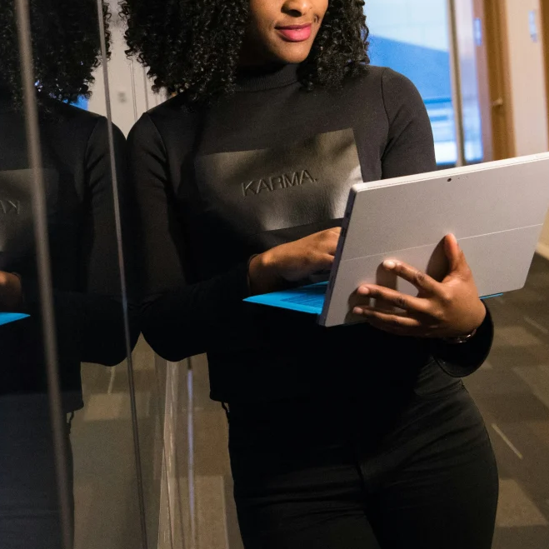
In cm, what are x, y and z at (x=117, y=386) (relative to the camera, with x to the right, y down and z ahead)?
(-13, 10, 87)

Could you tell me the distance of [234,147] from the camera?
1232mm

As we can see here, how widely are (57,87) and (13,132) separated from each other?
0.43 feet

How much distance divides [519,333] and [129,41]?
13.0ft

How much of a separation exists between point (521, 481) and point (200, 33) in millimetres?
2276

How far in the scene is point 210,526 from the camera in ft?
9.74

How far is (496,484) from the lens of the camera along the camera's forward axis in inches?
53.0

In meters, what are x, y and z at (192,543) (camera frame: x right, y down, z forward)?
(-0.22, 0.74, 2.84)

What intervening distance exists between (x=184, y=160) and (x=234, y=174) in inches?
2.6

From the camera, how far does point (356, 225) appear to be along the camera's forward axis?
3.38 ft

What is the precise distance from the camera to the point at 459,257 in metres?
1.15

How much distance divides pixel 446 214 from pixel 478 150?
7.98m

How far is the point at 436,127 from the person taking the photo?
12.8 metres

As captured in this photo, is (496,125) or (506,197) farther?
(496,125)

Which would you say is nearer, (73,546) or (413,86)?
(73,546)

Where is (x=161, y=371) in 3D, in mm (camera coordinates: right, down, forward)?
(-271, 231, 2466)

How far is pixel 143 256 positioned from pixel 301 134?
0.24m

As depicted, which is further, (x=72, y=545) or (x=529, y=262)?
(x=529, y=262)

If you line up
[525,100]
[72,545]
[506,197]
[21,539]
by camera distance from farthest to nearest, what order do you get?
[525,100], [506,197], [72,545], [21,539]

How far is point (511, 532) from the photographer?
283cm

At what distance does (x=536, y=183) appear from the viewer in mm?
1171

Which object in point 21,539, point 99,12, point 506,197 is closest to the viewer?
point 21,539

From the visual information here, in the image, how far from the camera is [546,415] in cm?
377
